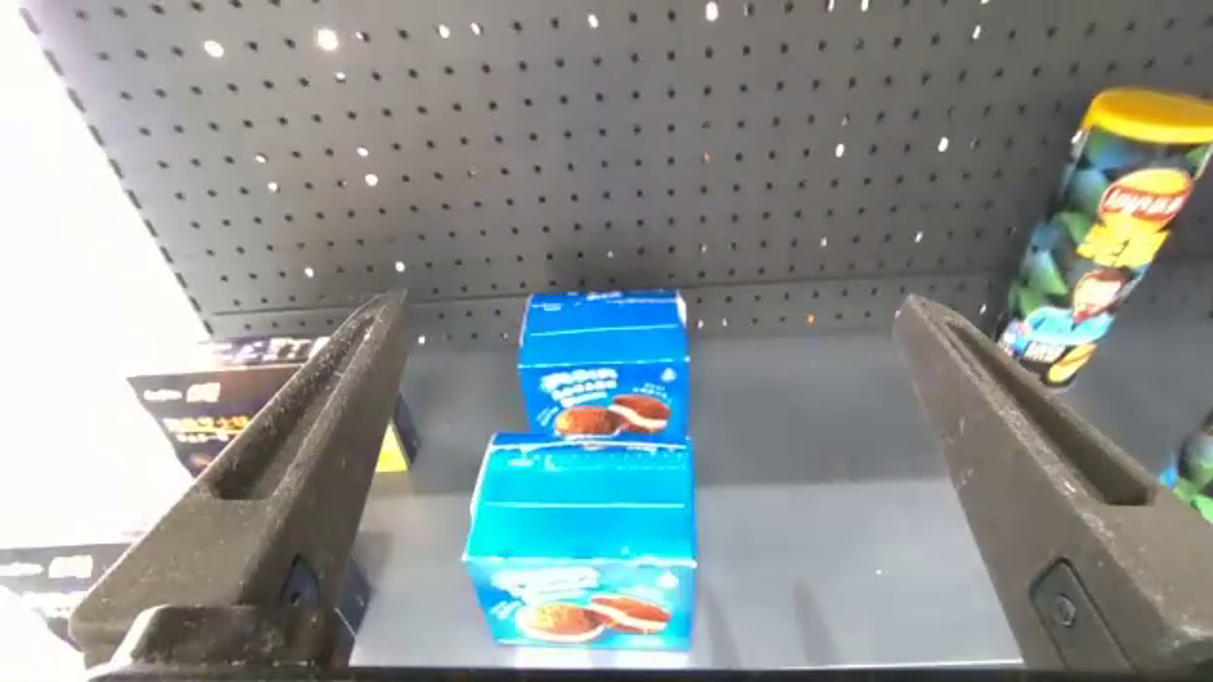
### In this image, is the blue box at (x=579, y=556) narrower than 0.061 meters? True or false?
false

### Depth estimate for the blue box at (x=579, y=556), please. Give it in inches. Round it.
12 inches

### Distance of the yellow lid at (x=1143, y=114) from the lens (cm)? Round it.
39 centimeters

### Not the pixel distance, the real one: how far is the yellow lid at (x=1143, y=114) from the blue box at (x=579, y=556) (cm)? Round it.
44 centimeters

